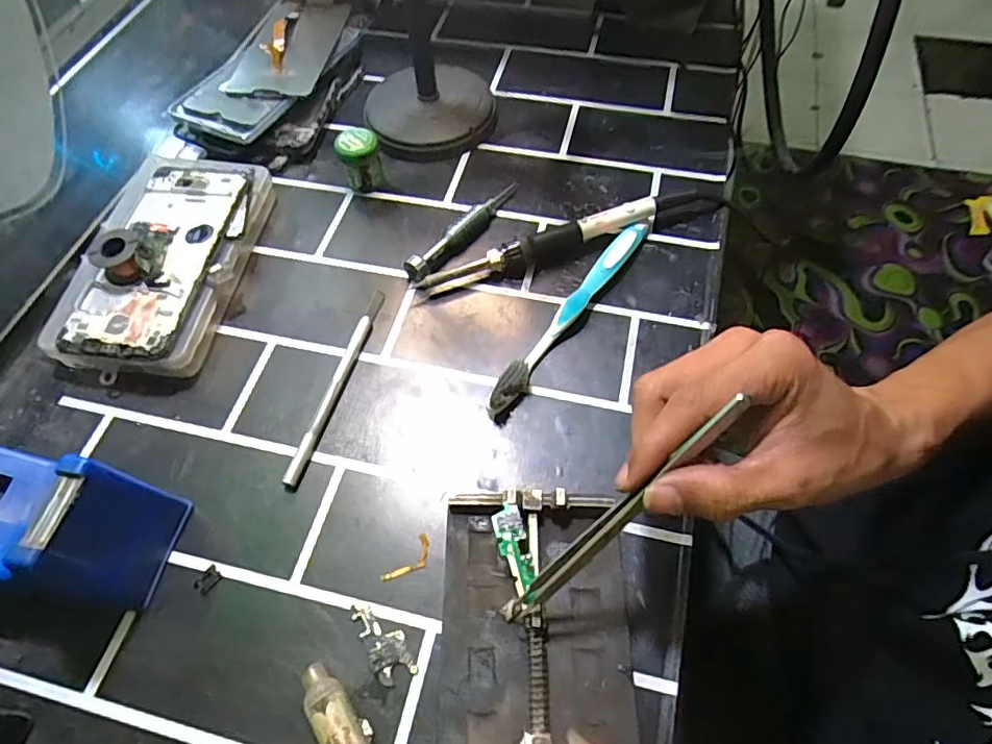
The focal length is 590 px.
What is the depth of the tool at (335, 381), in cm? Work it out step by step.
Edge pixels: (381, 293), (286, 489)
Physical span across the view: about 13.4 cm
Span in pixels = sqrt((381 - 286)^2 + (489 - 293)^2) = 218 px
Depth = focal length * physical span / span in pixels = 590 * 13.4 / 218 = 36.3 cm
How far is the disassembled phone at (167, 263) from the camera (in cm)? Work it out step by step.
Edge pixels: (212, 166), (95, 356)
Physical span across the view: about 14.6 cm
Span in pixels = sqrt((212 - 95)^2 + (356 - 166)^2) = 223 px
Depth = focal length * physical span / span in pixels = 590 * 14.6 / 223 = 38.6 cm
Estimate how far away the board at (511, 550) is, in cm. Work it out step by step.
Edge pixels: (503, 505), (525, 593)
Physical span across the view: about 4.4 cm
Span in pixels = sqrt((525 - 503)^2 + (593 - 505)^2) = 91 px
Depth = focal length * physical span / span in pixels = 590 * 4.4 / 91 = 28.5 cm
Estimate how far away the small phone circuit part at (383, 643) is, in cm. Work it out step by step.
Edge pixels: (359, 604), (390, 687)
Physical span across the view: about 4.3 cm
Span in pixels = sqrt((390 - 359)^2 + (687 - 604)^2) = 89 px
Depth = focal length * physical span / span in pixels = 590 * 4.3 / 89 = 28.5 cm
